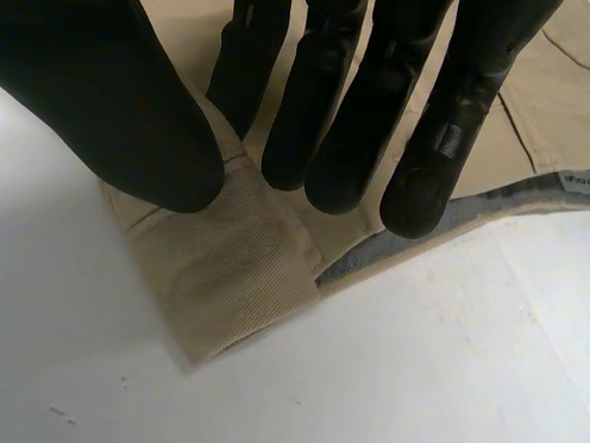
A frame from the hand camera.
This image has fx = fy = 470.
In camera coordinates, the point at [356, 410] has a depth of 6 in.
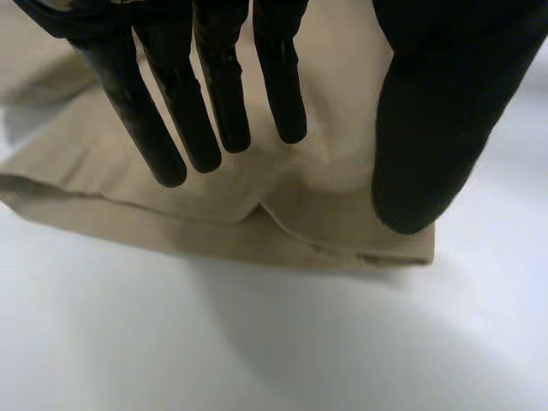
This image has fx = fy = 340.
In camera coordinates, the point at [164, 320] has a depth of 8 in.
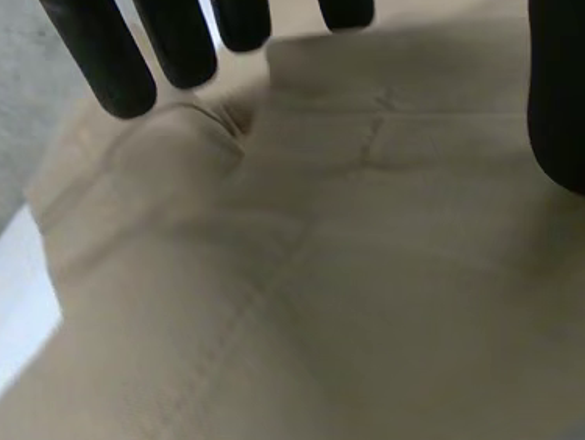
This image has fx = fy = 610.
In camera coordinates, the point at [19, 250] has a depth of 18 in.
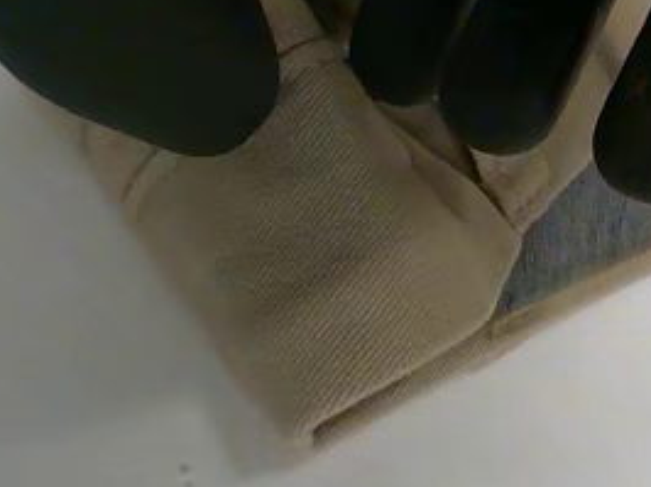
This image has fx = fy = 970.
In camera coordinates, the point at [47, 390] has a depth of 5 in.
